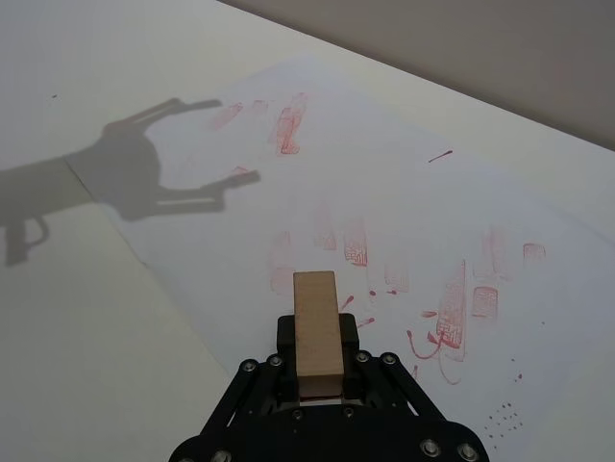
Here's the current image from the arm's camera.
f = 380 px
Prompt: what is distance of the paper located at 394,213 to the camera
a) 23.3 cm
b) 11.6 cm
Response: a

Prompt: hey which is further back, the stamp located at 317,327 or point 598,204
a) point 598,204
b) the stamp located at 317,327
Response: a

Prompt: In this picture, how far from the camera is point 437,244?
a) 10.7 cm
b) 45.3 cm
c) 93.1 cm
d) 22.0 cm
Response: d

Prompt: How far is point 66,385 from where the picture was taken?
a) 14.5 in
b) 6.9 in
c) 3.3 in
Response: b

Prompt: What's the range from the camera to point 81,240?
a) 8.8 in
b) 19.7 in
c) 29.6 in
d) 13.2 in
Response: a

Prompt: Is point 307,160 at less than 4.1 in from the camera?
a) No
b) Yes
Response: a

